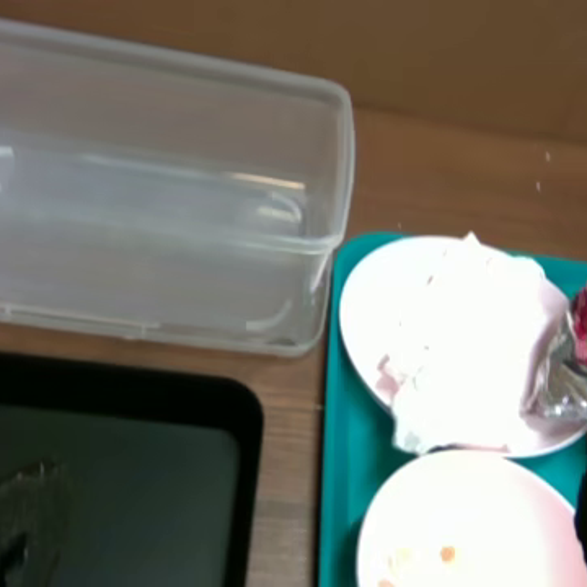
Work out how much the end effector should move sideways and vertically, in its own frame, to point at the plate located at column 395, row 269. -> right by 0.053 m, then down by 0.089 m
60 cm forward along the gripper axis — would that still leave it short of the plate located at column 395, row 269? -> no
